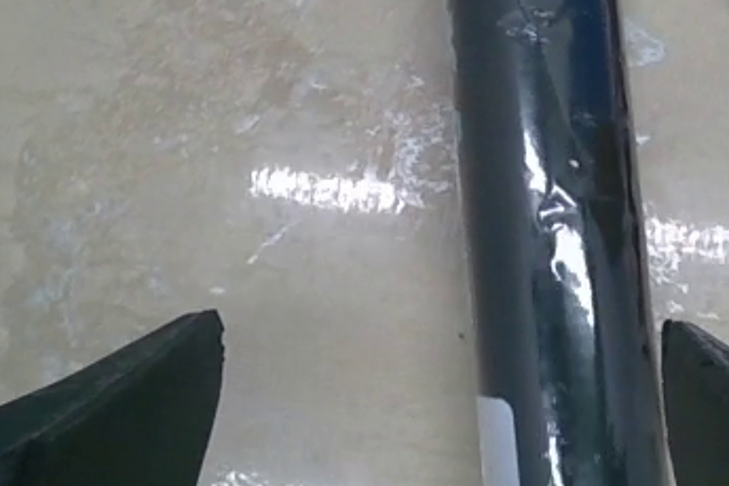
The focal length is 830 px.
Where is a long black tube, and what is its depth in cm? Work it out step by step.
Location: (571, 430)
Endpoints: (464, 195), (634, 180)
Span in pixels = sqrt((634 - 464)^2 + (195 - 180)^2) = 171 px
Actual span ≈ 6.0 cm
Depth = focal length * actual span / span in pixels = 830 * 6.0 / 171 = 29.1 cm
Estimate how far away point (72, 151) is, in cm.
34.2
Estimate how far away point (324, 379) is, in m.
0.333
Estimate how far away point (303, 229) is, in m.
0.339
